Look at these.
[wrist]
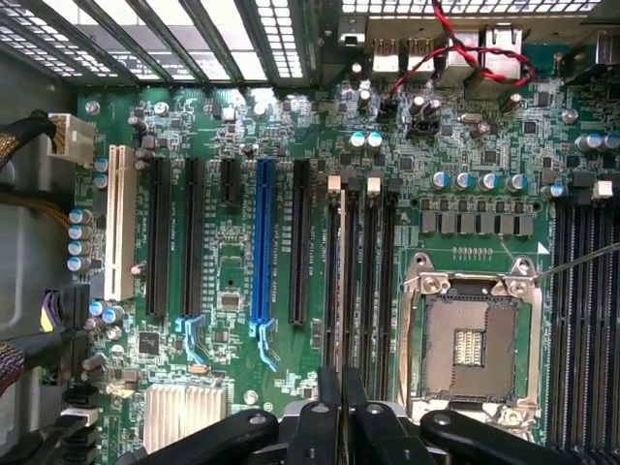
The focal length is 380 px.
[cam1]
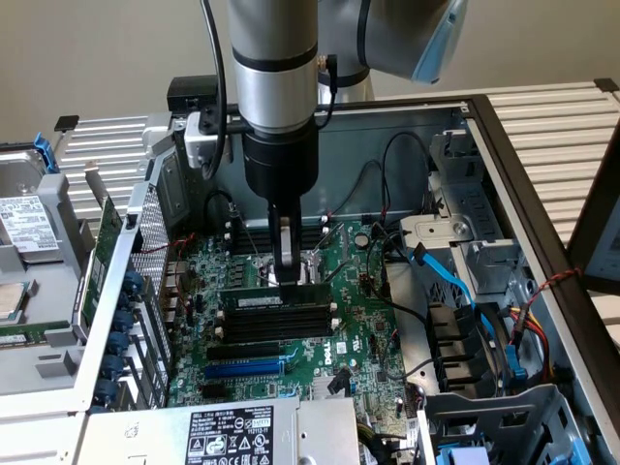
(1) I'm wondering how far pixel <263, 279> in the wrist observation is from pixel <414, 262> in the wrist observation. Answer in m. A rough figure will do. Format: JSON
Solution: {"answer_m": 0.08}
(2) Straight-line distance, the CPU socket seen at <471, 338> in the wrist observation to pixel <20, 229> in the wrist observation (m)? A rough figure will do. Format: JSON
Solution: {"answer_m": 0.25}
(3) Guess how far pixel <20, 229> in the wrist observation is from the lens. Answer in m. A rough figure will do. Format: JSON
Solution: {"answer_m": 0.20}
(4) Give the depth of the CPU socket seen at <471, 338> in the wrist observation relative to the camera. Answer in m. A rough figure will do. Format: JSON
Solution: {"answer_m": 0.21}
